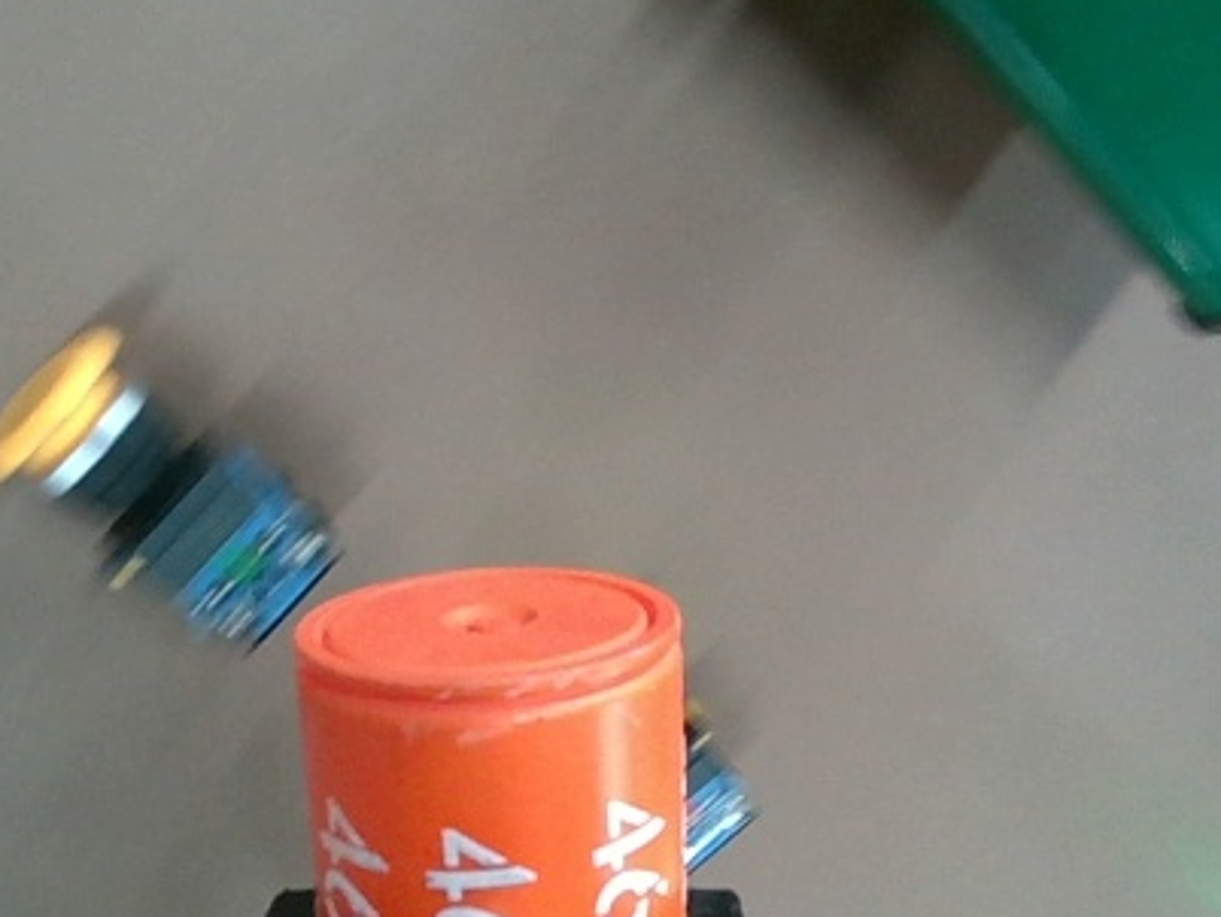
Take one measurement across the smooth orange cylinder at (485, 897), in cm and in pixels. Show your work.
Actual size ≈ 4.3 cm
Edges: (317, 902), (688, 892)
Size in pixels = √((688 − 317)² + (902 − 892)²) = 371 px
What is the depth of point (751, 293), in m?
0.343
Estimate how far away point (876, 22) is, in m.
0.330
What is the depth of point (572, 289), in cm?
32.3
